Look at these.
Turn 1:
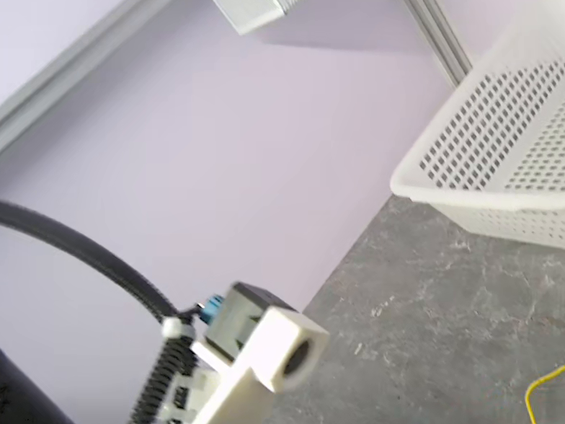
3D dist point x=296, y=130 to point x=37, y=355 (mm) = 421
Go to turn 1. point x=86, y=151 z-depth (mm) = 659
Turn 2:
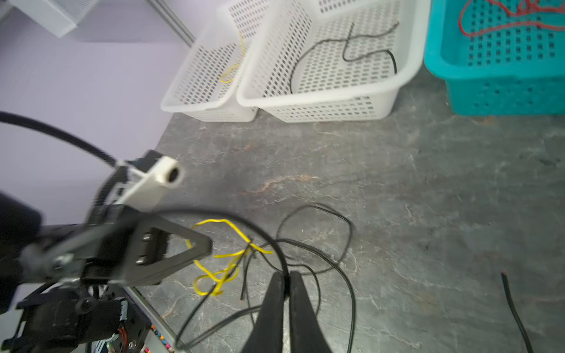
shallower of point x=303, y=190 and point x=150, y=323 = point x=303, y=190
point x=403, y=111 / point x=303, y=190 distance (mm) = 186
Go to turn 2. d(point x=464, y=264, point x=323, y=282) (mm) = 152
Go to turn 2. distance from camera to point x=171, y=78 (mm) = 738
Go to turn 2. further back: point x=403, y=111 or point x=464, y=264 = point x=403, y=111
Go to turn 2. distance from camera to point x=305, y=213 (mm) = 307
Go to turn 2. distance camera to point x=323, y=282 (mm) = 258
